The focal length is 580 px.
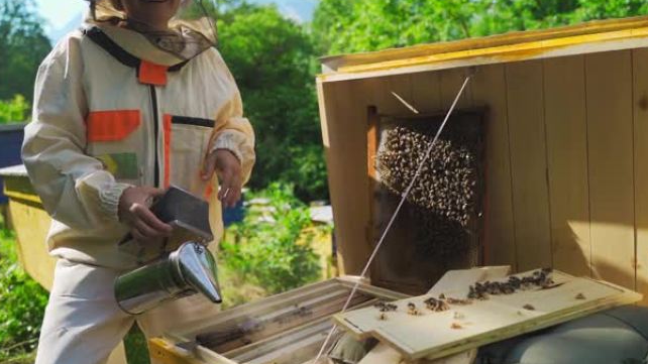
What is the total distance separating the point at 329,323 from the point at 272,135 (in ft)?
34.1

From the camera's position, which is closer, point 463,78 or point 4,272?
point 463,78

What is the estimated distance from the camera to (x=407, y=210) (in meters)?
2.19

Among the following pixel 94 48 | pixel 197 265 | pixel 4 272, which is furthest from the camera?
pixel 4 272

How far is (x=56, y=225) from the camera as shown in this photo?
1815mm

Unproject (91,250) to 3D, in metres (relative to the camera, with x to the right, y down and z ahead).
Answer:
(-0.71, 0.21, 1.76)

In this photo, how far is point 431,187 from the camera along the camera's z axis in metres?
2.10

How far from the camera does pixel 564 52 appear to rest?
161 centimetres

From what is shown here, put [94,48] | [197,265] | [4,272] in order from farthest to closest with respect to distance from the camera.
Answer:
[4,272], [94,48], [197,265]

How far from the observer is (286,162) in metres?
11.5

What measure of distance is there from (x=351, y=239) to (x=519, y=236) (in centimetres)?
74

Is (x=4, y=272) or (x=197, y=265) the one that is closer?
(x=197, y=265)

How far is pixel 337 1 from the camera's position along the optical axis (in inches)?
541

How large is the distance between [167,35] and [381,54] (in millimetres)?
787

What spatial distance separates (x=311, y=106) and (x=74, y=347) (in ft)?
35.3

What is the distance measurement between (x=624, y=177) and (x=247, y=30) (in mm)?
12026

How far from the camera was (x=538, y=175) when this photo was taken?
1.97 meters

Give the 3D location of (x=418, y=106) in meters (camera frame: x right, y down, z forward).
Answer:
(0.36, -0.29, 2.21)

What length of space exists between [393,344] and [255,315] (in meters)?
0.80

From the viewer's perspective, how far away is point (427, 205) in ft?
6.96

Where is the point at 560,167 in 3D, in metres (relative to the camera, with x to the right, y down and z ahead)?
(0.78, -0.05, 1.91)

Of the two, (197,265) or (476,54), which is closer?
(197,265)

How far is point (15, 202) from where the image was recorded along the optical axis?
4.27m
